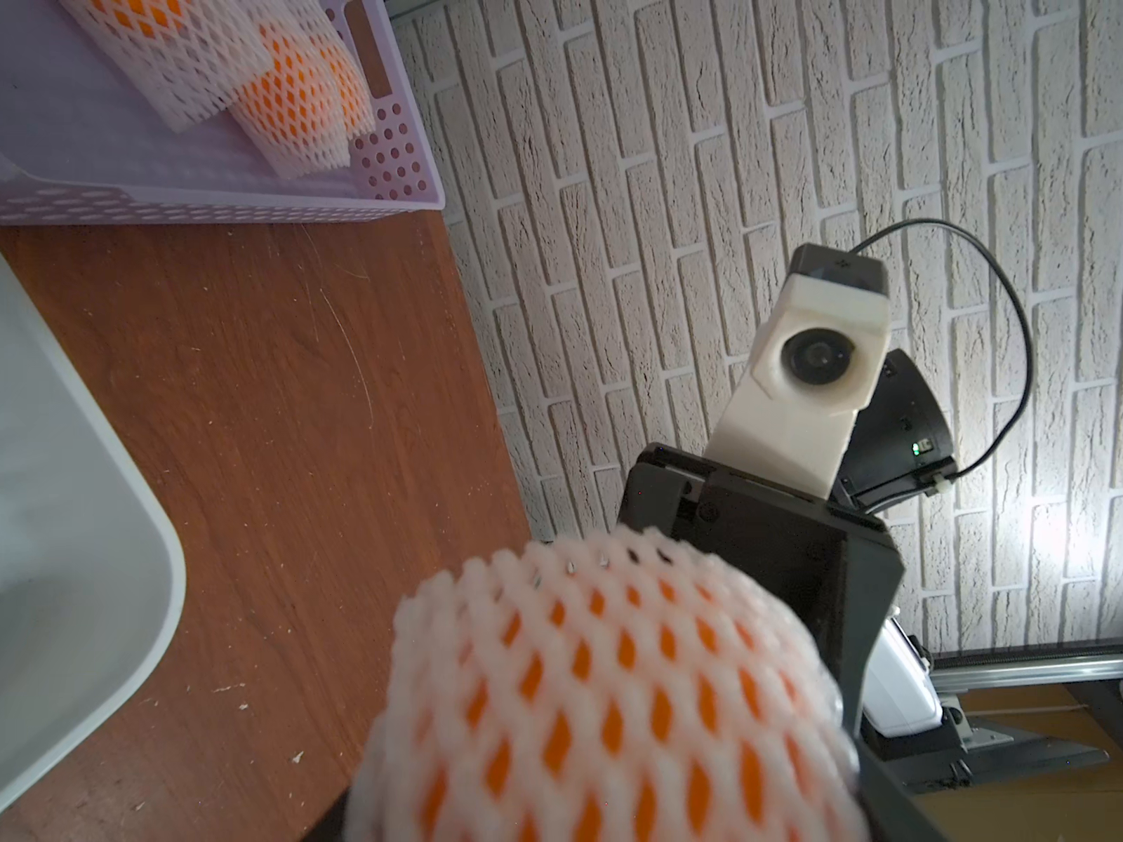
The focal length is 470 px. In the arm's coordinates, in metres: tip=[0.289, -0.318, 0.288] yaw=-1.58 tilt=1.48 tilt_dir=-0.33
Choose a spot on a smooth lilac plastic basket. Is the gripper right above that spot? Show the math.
Smooth lilac plastic basket: at (69, 153)
Where the gripper would land: left of the picture
Error right in the picture ≈ -0.102 m (measured in the arm's xy plane; from this camera angle, the point appears right of the landing spot)
Error up in the picture ≈ 0.233 m
Picture right, in the arm's axes = (cos(yaw), sin(yaw)) = (cos(-1.58), sin(-1.58)) = (-0.009, -1.000)
Picture up, in the arm's axes = (-sin(yaw), cos(yaw)) = (1.000, -0.009)
Move = error right · picture right + error up · picture up = -0.102 · (-0.009, -1.000) + 0.233 · (1.000, -0.009) = (0.234, 0.100) m
New position = tip + move = (0.289, -0.318) + (0.234, 0.100) = (0.523, -0.218) m
Distance to move = √(0.234² + 0.100²) = 0.254 m
Lined up (within 0.02 m)? 0.254 ≥ 0.02, so no
